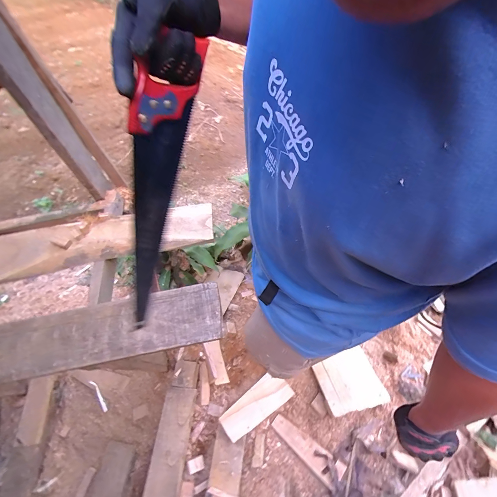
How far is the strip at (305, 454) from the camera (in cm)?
107.1
